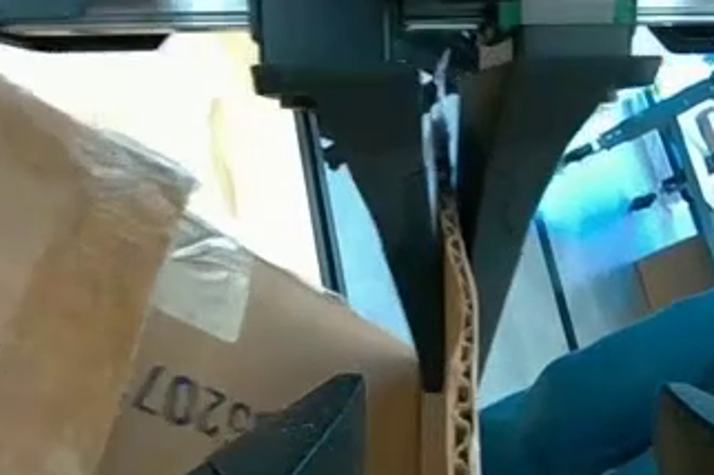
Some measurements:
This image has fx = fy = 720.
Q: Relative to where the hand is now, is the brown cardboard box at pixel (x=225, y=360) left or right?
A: left
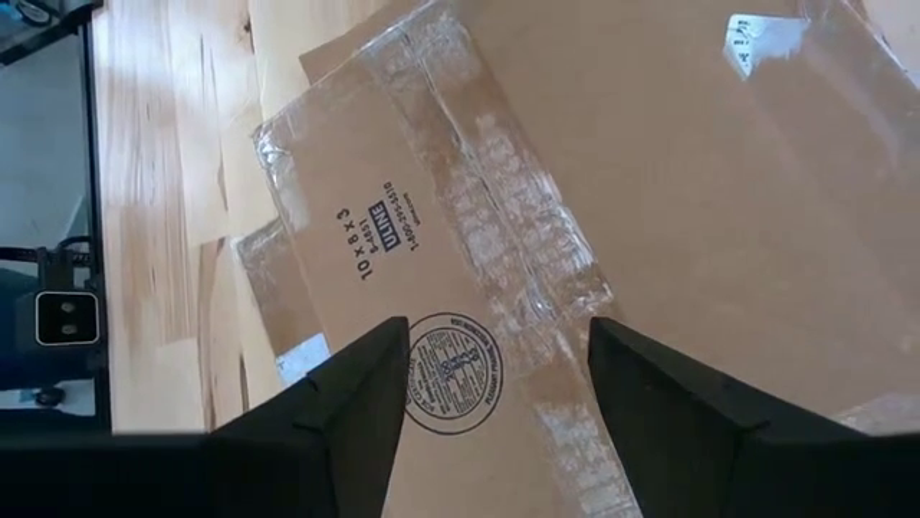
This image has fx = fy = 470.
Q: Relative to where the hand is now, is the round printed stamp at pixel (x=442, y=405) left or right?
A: left
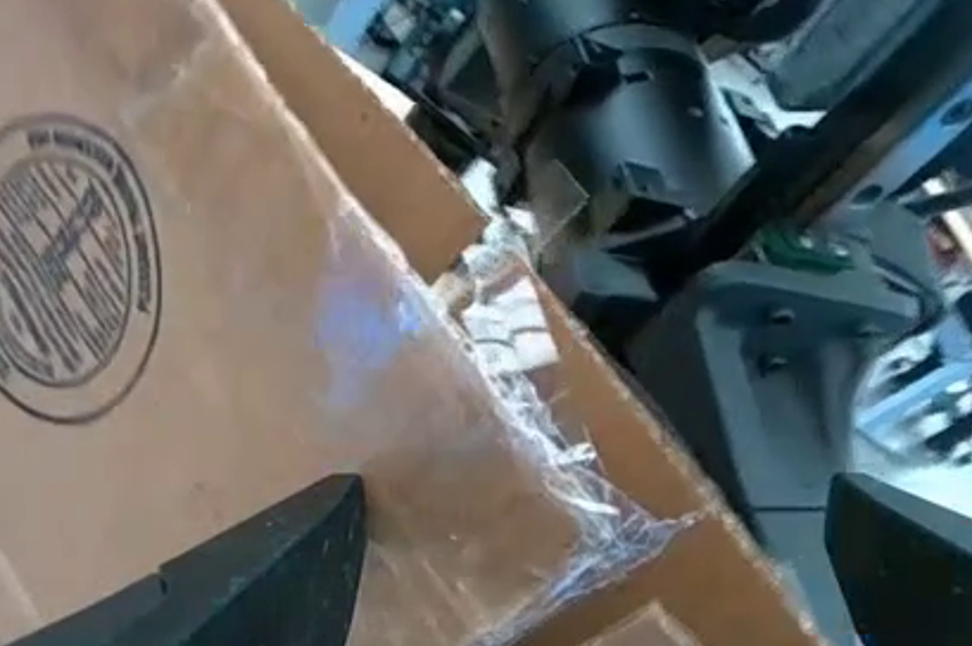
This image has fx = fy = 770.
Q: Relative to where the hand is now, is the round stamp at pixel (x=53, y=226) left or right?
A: left
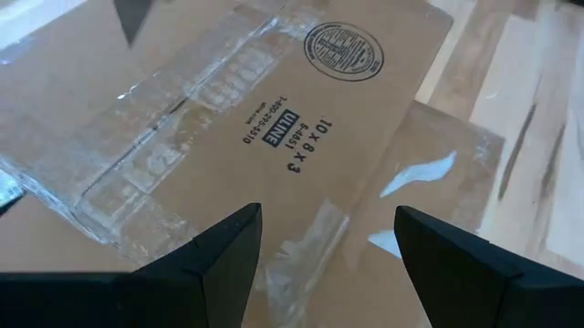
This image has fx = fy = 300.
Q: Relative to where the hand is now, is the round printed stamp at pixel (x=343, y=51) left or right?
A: right
